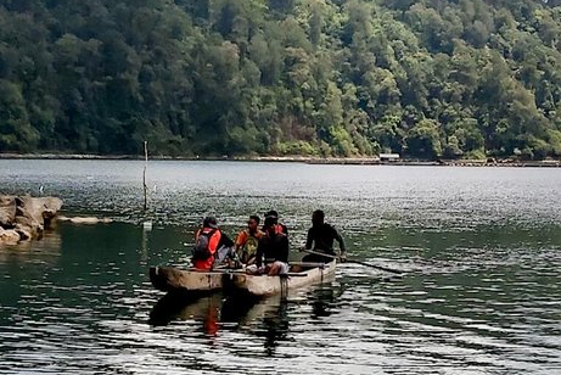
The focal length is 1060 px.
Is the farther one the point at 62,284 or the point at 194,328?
the point at 62,284

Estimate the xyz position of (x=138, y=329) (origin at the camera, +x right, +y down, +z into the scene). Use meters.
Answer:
(-3.36, 3.35, 25.09)

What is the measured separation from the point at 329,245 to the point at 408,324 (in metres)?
8.40

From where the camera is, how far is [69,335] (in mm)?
24106

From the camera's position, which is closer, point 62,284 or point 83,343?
point 83,343

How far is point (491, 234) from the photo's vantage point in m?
57.4

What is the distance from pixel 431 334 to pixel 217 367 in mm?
6538

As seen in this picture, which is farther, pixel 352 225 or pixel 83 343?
pixel 352 225

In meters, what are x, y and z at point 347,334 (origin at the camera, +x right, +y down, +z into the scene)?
(1.59, 3.48, 25.25)

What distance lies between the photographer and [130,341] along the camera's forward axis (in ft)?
77.2

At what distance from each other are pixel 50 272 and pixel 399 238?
21.8 meters

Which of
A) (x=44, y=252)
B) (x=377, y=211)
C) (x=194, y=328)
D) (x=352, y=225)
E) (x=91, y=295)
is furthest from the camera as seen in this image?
(x=377, y=211)

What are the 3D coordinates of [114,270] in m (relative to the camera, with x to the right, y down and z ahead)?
(-5.81, 2.92, 37.23)

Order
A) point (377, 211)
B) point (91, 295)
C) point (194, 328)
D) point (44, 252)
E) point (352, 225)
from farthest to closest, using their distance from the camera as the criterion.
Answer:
point (377, 211) → point (352, 225) → point (44, 252) → point (91, 295) → point (194, 328)

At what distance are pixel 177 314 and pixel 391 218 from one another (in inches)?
1638

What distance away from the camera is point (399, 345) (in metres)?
23.9

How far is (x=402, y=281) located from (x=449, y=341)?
11.1 m

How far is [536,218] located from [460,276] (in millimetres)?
35979

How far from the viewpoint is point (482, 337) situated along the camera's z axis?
25089 mm

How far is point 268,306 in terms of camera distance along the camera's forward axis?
28.9 meters

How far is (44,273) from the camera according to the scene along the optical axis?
3574 cm

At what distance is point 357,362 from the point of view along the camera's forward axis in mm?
21967

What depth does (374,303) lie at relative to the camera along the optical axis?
99.6 ft
